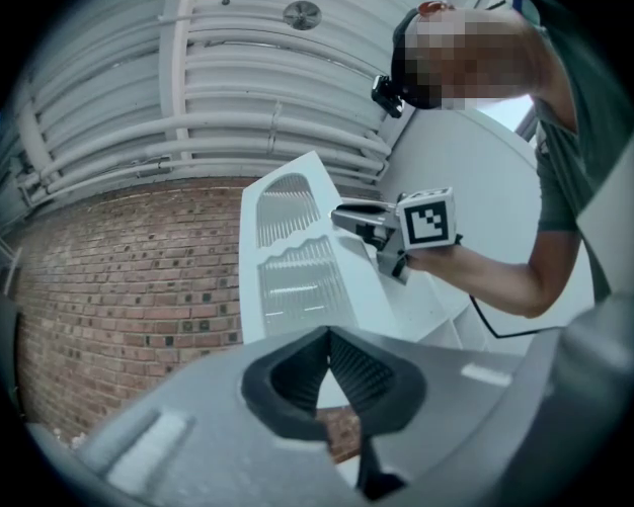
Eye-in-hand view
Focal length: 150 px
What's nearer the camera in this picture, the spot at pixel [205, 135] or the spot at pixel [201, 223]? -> spot at pixel [201, 223]
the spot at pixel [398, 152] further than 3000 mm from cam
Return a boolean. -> false
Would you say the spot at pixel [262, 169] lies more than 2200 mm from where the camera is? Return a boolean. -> false
